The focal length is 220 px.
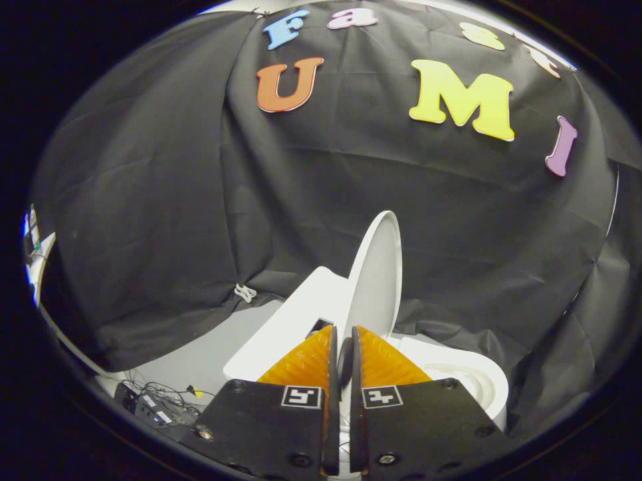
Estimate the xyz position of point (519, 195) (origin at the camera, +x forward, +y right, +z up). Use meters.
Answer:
(0.544, 0.761, 0.212)

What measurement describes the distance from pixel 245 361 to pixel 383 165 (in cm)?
84.5

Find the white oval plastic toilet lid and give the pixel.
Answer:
(378, 280)

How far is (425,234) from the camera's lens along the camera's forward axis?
839mm

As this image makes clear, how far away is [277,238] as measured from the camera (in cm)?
126.6

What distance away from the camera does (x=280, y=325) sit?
359 mm

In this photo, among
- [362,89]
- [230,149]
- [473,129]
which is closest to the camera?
[473,129]

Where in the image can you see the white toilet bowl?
(471, 380)

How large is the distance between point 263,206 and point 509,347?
5.754 feet

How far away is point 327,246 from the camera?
3.678 feet

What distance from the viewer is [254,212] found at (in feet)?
4.013

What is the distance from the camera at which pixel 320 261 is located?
3.916 feet

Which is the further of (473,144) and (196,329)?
(196,329)

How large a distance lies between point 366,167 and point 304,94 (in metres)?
0.500

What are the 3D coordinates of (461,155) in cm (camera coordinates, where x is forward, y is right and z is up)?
(60.5, 50.3, 36.8)

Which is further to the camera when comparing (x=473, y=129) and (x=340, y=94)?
(x=340, y=94)

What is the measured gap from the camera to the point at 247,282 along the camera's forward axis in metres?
1.348

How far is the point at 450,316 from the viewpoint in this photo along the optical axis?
3.147ft

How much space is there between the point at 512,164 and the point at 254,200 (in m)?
1.285
